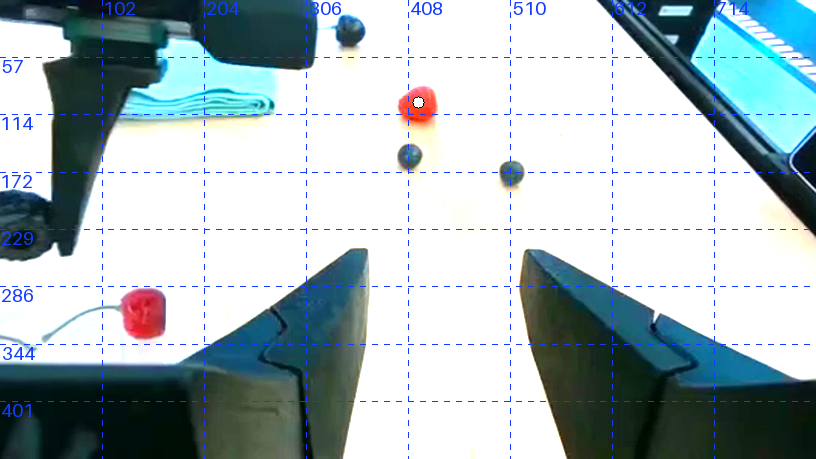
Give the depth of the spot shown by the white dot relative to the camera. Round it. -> It's 13 inches away.
